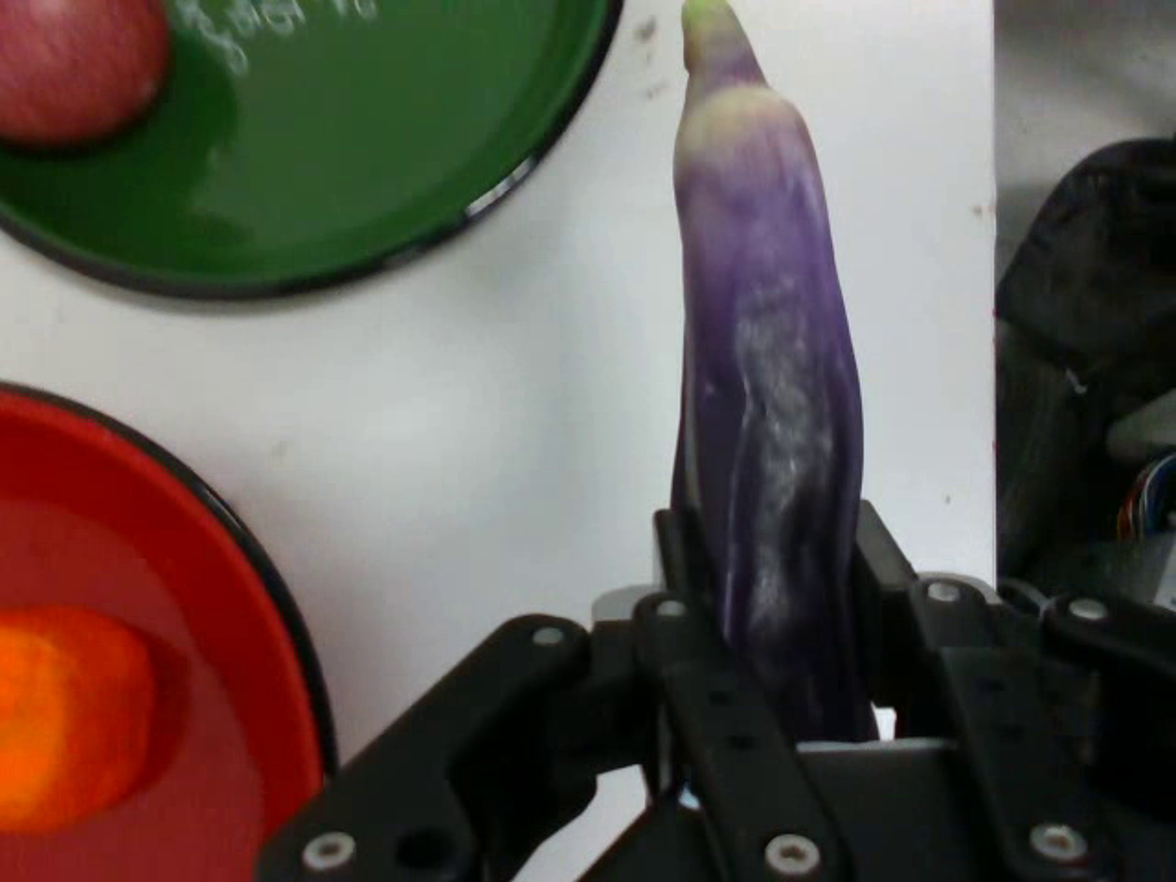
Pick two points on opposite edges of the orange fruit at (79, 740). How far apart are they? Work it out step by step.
Actual size ~ 5.6 cm
Edges: (79, 607), (79, 820)
Size in pixels = 820 - 607 = 213 px
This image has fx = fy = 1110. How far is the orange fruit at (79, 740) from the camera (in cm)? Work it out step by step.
Distance from the camera = focal length * actual size / size in pixels = 1110 * 5.6 / 213 = 29.2 cm
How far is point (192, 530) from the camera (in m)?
0.286
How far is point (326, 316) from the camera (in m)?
0.331
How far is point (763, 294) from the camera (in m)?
0.170
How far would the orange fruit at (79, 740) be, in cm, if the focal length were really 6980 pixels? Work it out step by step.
Distance from the camera = focal length * actual size / size in pixels = 6980 * 5.6 / 213 = 183.5 cm
